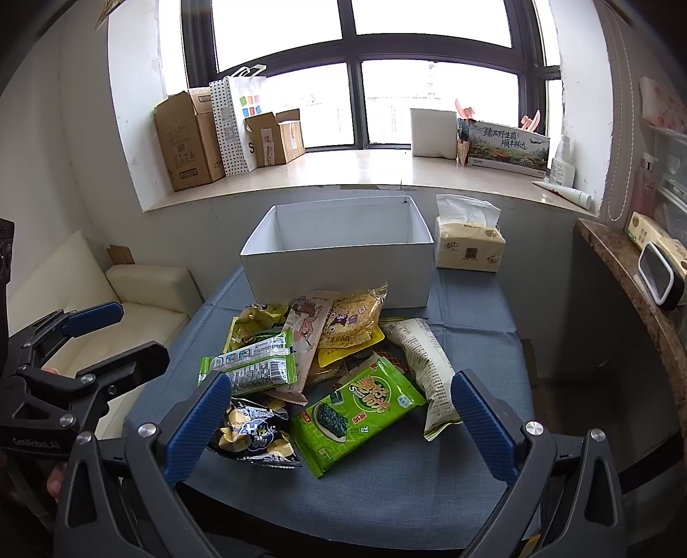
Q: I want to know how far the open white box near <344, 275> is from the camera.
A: Roughly 39.0 cm.
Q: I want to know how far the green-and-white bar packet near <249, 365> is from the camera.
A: Roughly 30.5 cm.
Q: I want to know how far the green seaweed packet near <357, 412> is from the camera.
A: Roughly 27.4 cm.
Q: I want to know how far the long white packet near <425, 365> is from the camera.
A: Roughly 27.8 cm.
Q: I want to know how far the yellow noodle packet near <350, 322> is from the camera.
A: Roughly 32.6 cm.
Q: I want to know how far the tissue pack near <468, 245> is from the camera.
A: Roughly 45.0 cm.
